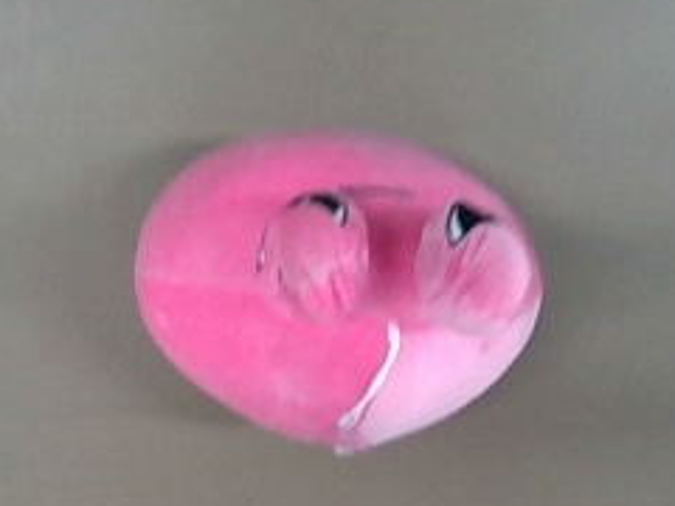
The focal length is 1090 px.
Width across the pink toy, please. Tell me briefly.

Close to 17.7 cm.

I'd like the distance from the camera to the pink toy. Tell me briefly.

Estimated at 41.8 cm.

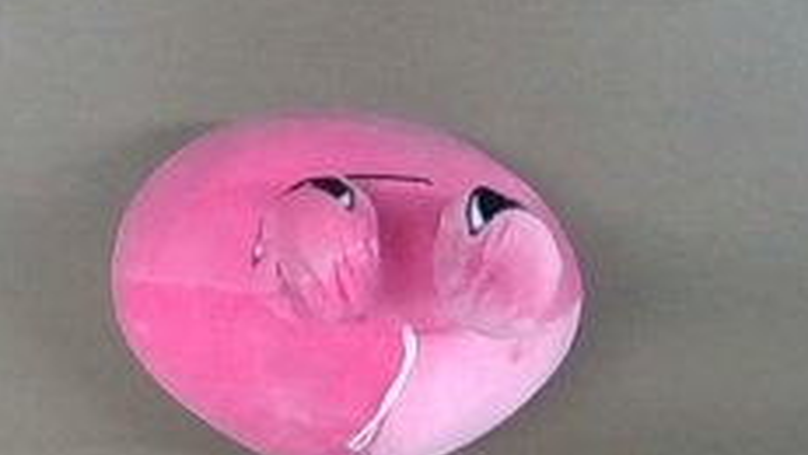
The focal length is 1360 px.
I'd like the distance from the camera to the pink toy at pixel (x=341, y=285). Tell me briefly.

Estimated at 45.9 cm.

